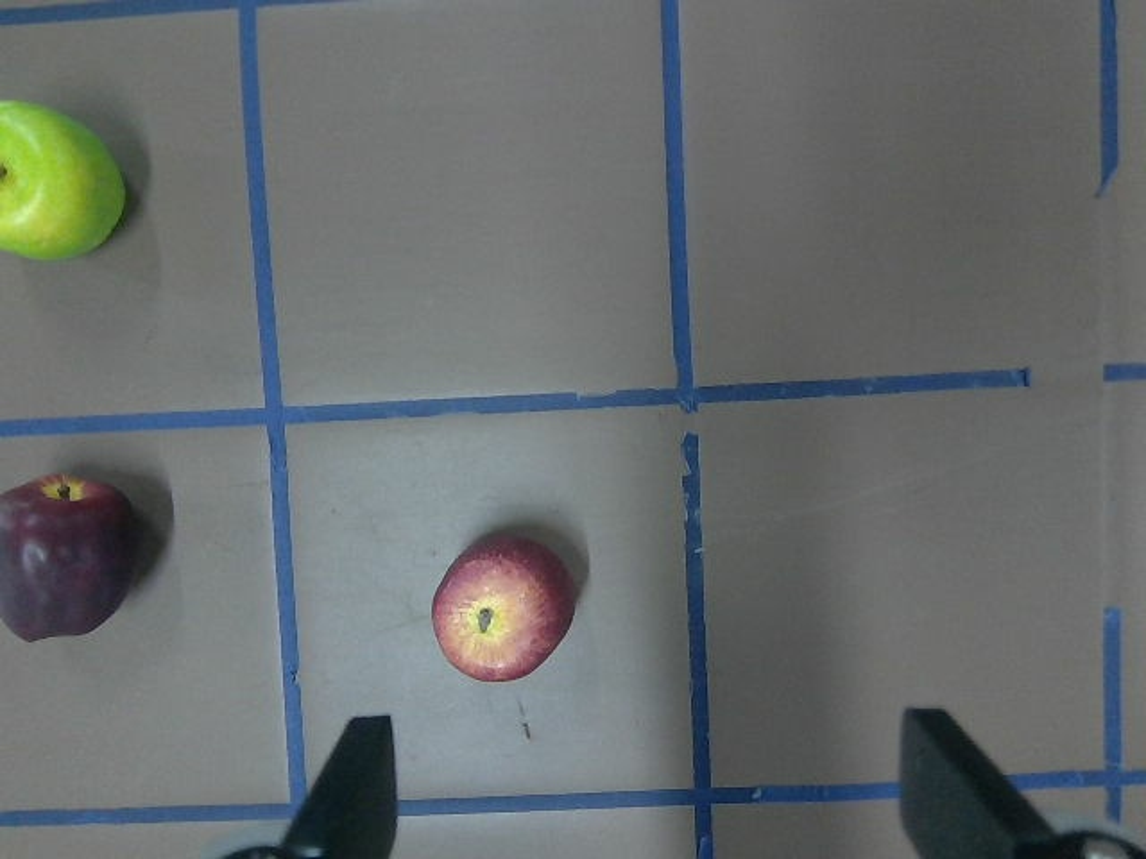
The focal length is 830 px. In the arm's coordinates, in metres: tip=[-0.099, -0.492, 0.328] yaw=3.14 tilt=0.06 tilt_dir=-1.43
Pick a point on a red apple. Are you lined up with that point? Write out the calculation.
Red apple: at (507, 595)
Where the gripper would land: (608, 500)
Gap right in the image ≈ -0.054 m
Gap up in the image ≈ -0.039 m
Image right, in the arm's axes = (cos(yaw), sin(yaw)) = (cos(3.14), sin(3.14)) = (-1.000, 0.002)
Image up, in the arm's axes = (-sin(yaw), cos(yaw)) = (-0.002, -1.000)
Move = gap right × image right + gap up × image up = -0.054 × (-1.000, 0.002) + (-0.039) × (-0.002, -1.000) = (0.054, 0.039) m
Goal = tip + move = (-0.099, -0.492) + (0.054, 0.039) = (-0.045, -0.453) m
Distance to move = √(0.054² + 0.039²) = 0.067 m
Lined up (within 0.02 m)? 0.067 ≥ 0.02, so no
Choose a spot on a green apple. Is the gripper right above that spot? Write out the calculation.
Green apple: at (61, 183)
Where the gripper would land: (608, 500)
Gap right in the image ≈ -0.282 m
Gap up in the image ≈ 0.180 m
Image right, in the arm's axes = (cos(yaw), sin(yaw)) = (cos(3.14), sin(3.14)) = (-1.000, 0.002)
Image up, in the arm's axes = (-sin(yaw), cos(yaw)) = (-0.002, -1.000)
Move = gap right × image right + gap up × image up = -0.282 × (-1.000, 0.002) + 0.180 × (-0.002, -1.000) = (0.282, -0.181) m
Goal = tip + move = (-0.099, -0.492) + (0.282, -0.181) = (0.183, -0.673) m
Distance to move = √(0.282² + (-0.181)²) = 0.335 m
Lined up (within 0.02 m)? 0.335 ≥ 0.02, so no
